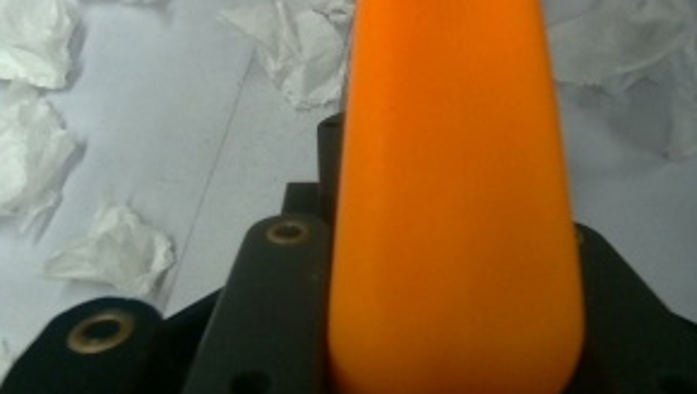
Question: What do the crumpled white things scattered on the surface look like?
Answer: Crumpled tissues or paper

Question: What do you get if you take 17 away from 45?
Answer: 28

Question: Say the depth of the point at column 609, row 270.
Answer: 7.7 centimetres.

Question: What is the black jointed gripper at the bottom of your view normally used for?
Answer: Grasping and holding objects

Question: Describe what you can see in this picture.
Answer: A smooth orange object with a rounded end is between black gripper parts, above a pale surface scattered with crumpled white tissues or paper.

